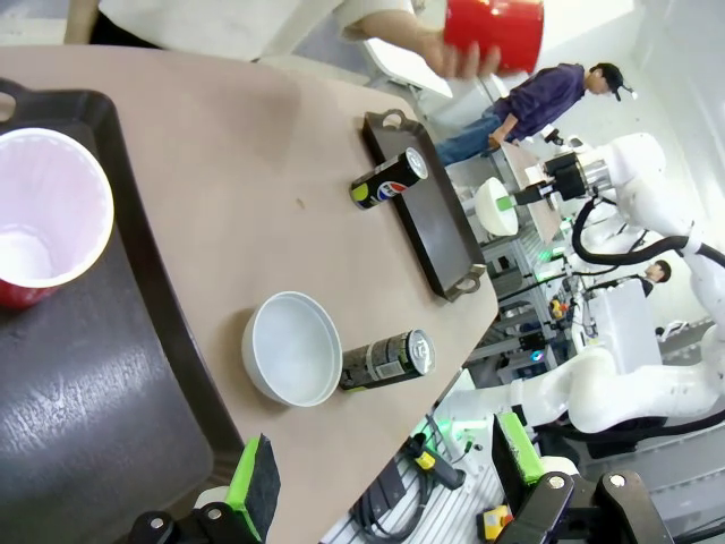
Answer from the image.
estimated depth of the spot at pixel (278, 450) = 39.1 cm
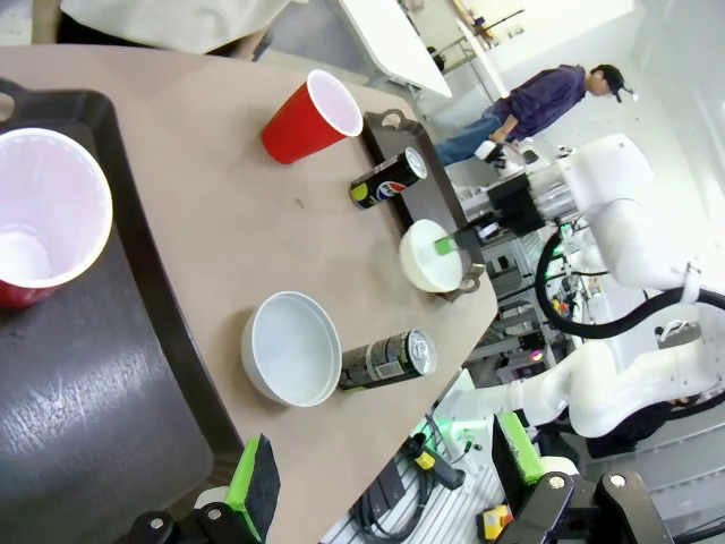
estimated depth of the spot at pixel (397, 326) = 61.8 cm
